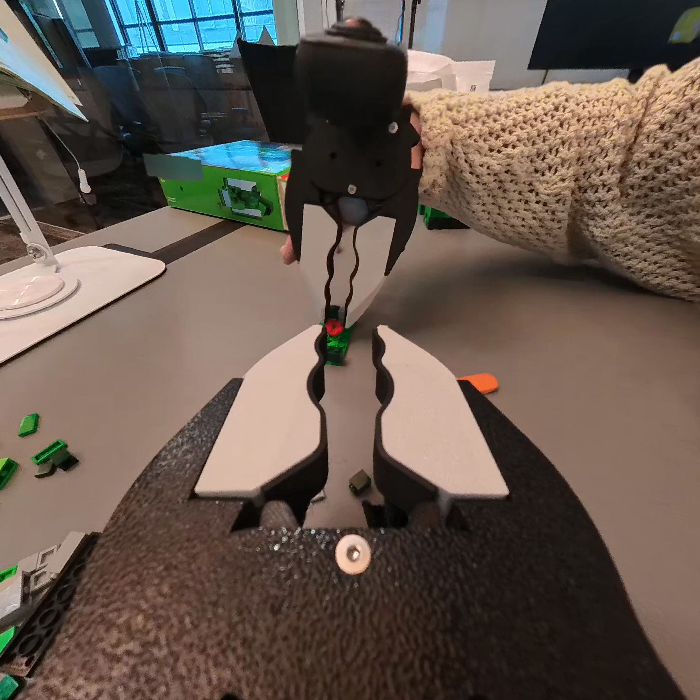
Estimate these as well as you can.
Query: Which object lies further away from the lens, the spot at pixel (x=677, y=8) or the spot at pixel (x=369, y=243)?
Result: spot at pixel (x=677, y=8)
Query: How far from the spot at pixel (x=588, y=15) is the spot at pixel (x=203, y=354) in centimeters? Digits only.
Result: 293.3
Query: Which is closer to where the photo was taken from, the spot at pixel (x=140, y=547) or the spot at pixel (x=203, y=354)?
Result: spot at pixel (x=140, y=547)
